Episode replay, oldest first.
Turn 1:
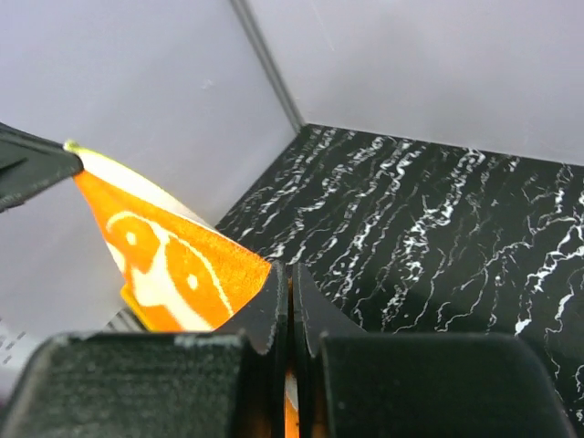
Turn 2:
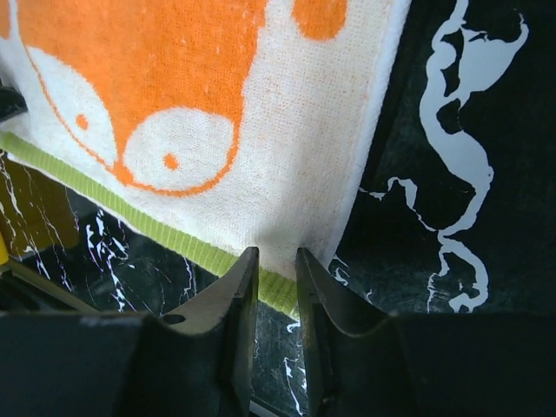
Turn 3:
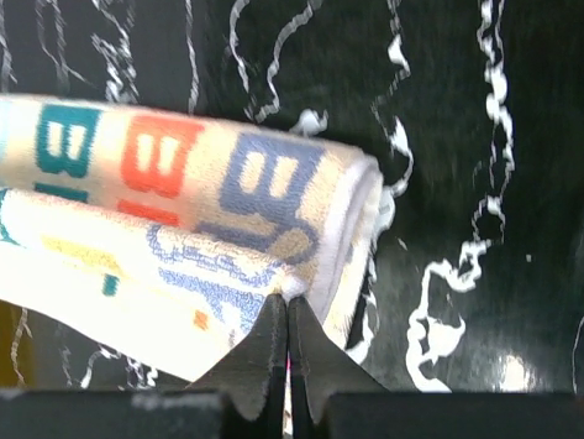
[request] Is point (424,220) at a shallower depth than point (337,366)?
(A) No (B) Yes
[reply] A
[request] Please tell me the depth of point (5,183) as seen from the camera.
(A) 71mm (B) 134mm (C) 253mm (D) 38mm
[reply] C
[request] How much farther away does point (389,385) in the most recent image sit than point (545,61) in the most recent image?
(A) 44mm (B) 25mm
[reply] A
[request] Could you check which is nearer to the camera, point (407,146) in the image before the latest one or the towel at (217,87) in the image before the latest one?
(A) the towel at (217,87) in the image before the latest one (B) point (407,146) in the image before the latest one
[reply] B
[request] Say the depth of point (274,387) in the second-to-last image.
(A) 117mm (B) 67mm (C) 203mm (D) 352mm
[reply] C
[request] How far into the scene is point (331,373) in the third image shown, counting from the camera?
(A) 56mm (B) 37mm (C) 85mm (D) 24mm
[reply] C
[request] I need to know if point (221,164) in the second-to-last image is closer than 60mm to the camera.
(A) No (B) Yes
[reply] A
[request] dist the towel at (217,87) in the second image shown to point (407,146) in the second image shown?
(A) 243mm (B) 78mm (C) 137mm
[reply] B
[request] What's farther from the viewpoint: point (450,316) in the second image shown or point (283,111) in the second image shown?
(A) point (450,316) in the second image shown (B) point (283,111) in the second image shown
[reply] B
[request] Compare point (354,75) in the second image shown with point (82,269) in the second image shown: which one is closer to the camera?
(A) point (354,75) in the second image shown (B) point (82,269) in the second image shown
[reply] A
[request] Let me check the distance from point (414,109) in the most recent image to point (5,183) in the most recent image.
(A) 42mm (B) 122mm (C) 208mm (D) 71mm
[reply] C
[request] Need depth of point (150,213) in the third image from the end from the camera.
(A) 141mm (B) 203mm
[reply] B
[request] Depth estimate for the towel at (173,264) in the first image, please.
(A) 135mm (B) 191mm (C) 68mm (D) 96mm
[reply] B
